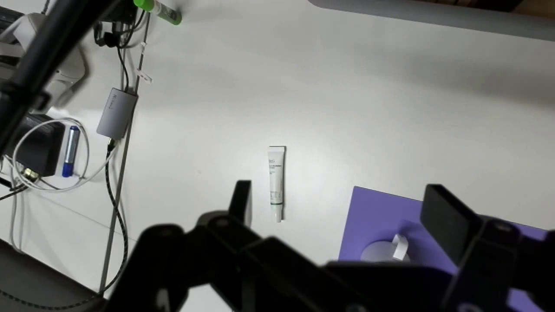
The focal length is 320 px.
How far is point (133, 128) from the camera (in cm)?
70.7
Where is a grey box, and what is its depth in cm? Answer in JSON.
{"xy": [117, 113], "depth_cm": 68.5}
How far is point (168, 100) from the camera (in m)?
0.673
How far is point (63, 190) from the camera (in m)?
0.786
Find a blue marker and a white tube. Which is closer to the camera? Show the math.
Blue marker: pixel (71, 151), depth ~ 76.1 cm
White tube: pixel (276, 178), depth ~ 59.3 cm
Comparison: 59.3 < 76.1
Closer to the camera: white tube
